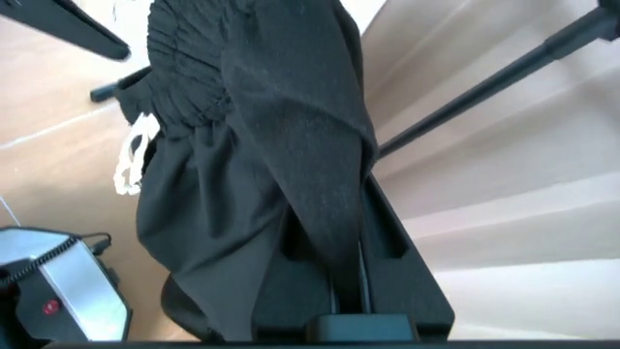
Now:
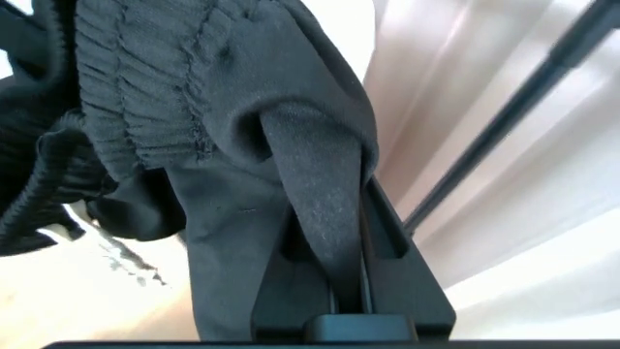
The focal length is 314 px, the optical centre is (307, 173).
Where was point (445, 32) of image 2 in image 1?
out of view
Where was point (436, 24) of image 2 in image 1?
out of view
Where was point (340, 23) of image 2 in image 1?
out of view
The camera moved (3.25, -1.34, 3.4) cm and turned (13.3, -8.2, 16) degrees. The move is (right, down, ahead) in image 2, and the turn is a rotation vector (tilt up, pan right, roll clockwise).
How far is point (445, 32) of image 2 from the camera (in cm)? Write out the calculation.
Same point in image 1: out of view, so can't triangulate
Depth by eye: about 49.2 cm
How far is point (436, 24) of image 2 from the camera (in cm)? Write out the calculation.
Same point in image 1: out of view, so can't triangulate
Depth by eye: about 48.3 cm
